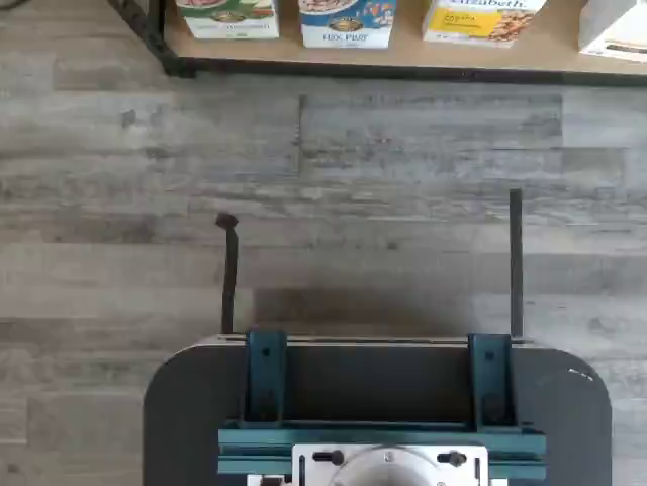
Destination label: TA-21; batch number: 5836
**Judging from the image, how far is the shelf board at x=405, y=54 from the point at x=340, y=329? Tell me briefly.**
approx 43.7 centimetres

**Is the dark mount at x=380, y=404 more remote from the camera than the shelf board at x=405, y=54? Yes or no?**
No.

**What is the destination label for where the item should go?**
The destination label is TA-21.

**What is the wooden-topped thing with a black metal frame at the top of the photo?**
A shelf

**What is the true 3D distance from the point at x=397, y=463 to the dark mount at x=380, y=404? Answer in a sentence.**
I'd say 9.8 centimetres.

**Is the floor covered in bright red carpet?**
No, the floor has greyish wood-look planks.

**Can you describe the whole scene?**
The camera looks down past a robot's dark base, with teal brackets and a silvery metal plate, onto a grey wood-look floor. Along the top edge, several food boxes stand on a light wooden shelf with a black frame. Two dark strips extend across the floor from the base toward the shelf.

